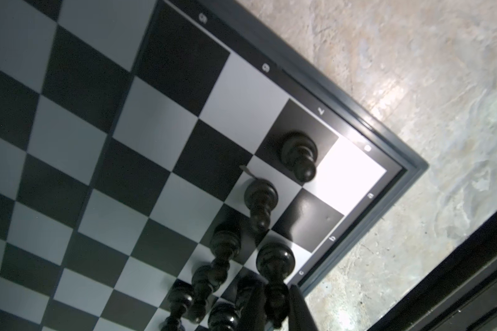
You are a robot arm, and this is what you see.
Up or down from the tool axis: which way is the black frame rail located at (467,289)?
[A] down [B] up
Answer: [A]
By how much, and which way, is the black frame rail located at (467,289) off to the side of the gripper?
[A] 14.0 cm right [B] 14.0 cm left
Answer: [A]
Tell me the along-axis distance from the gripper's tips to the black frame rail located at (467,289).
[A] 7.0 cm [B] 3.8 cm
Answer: [B]
